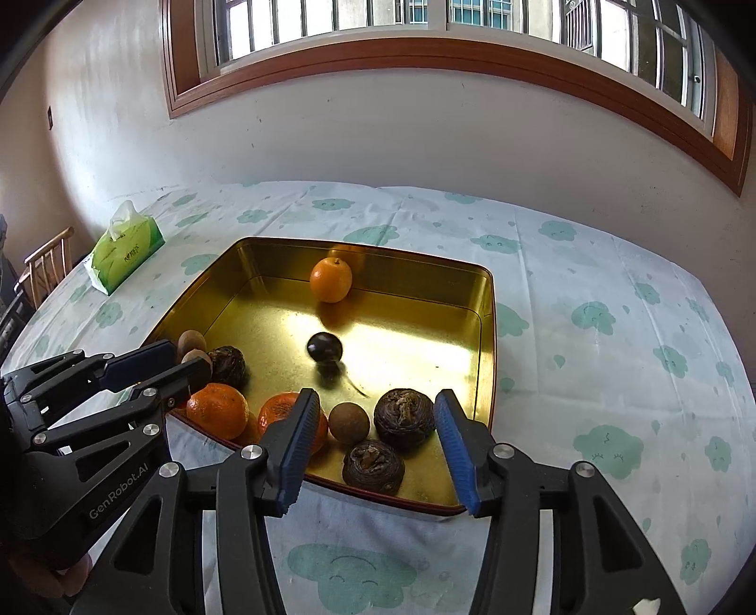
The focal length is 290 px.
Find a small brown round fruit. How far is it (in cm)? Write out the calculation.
Location: (348, 422)
Opposite edges: (330, 432), (367, 414)
Span in the image = √((367 − 330)² + (432 − 414)²) = 41 px
Physical span ≈ 2.4 cm
Distance from the camera = focal length × physical span ÷ span in the image = 290 × 2.4 ÷ 41 = 17.0 cm
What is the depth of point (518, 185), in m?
0.475
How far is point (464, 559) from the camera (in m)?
0.117
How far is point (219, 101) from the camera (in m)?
0.513
